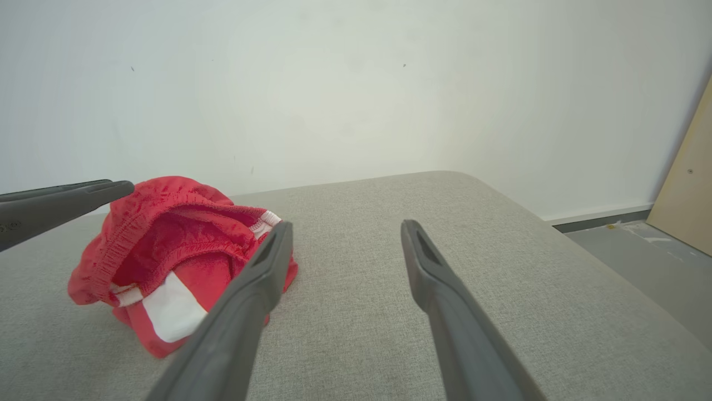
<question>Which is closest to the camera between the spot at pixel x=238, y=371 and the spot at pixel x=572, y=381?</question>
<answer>spot at pixel x=238, y=371</answer>
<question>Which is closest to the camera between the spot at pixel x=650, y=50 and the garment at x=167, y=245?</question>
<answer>garment at x=167, y=245</answer>
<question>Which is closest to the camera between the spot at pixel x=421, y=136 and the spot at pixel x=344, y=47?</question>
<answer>spot at pixel x=344, y=47</answer>
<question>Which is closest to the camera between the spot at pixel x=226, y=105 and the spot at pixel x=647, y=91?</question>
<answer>spot at pixel x=226, y=105</answer>
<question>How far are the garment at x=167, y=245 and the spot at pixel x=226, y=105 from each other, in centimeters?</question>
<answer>47.2</answer>
